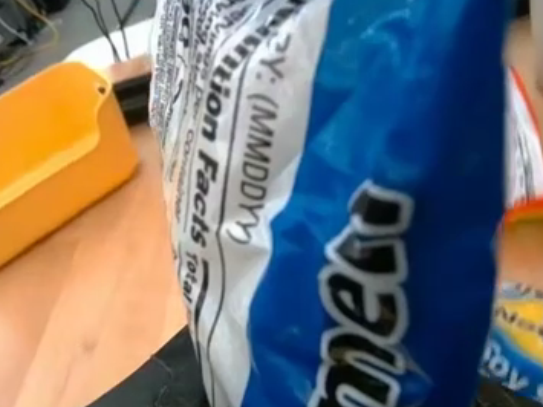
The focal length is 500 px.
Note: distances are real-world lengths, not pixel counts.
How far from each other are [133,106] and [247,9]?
46.5 centimetres

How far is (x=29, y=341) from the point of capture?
12.75 inches

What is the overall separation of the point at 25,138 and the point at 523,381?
45.9 cm

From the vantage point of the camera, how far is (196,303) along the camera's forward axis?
6.8 centimetres

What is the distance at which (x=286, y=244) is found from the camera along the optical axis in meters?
0.055

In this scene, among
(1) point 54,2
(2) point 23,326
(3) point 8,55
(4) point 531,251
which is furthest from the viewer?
(1) point 54,2

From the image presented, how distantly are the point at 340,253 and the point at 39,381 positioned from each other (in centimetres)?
30.6

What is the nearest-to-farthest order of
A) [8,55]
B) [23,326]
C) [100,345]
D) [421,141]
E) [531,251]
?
[421,141], [531,251], [100,345], [23,326], [8,55]

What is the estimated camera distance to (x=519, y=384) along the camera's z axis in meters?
0.165

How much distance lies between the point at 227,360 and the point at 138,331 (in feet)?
0.856

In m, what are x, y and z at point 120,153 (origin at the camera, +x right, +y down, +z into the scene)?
(-0.127, -0.041, 0.411)

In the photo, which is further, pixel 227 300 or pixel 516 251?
pixel 516 251

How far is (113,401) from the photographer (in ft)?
0.196

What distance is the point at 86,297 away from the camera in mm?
340

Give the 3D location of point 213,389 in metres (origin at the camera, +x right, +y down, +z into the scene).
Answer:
(-0.008, 0.025, 0.065)

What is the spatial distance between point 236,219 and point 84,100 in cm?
45.8

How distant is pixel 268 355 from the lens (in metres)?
0.056

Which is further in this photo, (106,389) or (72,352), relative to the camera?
(72,352)

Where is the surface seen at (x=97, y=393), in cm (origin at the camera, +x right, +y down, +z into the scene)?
(-10.1, 11.0, 27.6)

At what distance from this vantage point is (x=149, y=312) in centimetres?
31.0

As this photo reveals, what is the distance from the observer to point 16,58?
11.879 feet

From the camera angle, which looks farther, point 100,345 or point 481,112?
point 100,345

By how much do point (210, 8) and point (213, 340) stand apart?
0.044m
